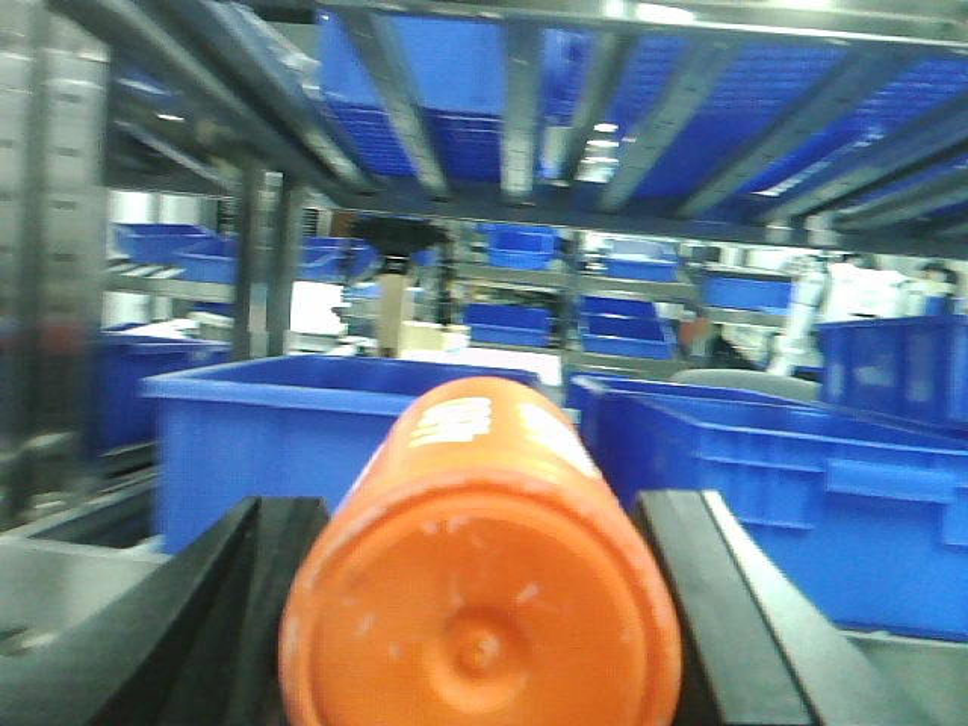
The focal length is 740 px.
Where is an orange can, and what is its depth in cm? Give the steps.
Location: (481, 607)
Opposite edges: (310, 551), (651, 551)
Apparent size = 651 - 310 = 341 px
Physical size: about 3.9 cm
Distance = focal length * physical size / apparent size = 740 * 3.9 / 341 = 8.5 cm
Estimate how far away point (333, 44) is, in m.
0.858
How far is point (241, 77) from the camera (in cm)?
80.8
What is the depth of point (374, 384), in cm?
100.7
